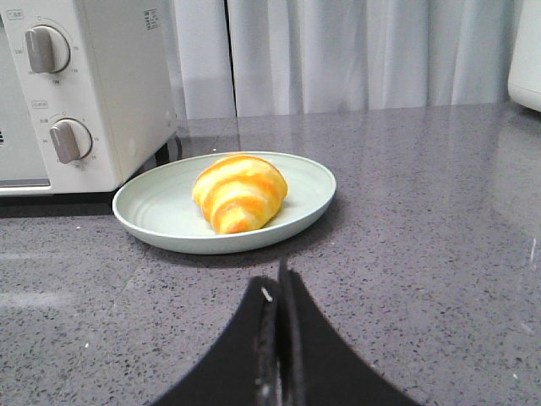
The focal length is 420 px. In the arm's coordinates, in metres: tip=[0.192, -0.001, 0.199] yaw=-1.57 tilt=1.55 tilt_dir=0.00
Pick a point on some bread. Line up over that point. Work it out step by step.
Bread: at (240, 192)
Going straight down, the gripper lands: below the picture
Error right in the picture ≈ -0.032 m
Error up in the picture ≈ 0.211 m
Picture right, in the arm's axes = (cos(yaw), sin(yaw)) = (cos(-1.57), sin(-1.57)) = (0.001, -1.000)
Picture up, in the arm's axes = (-sin(yaw), cos(yaw)) = (1.000, 0.001)
Move = error right × picture right + error up × picture up = -0.032 × (0.001, -1.000) + 0.211 × (1.000, 0.001) = (0.211, 0.032) m
Target = tip + move = (0.192, -0.001) + (0.211, 0.032) = (0.403, 0.031) m
Distance to move = √(0.211² + 0.032²) = 0.213 m
Lined up before moving (within 0.02 m)? 0.213 ≥ 0.02, so no
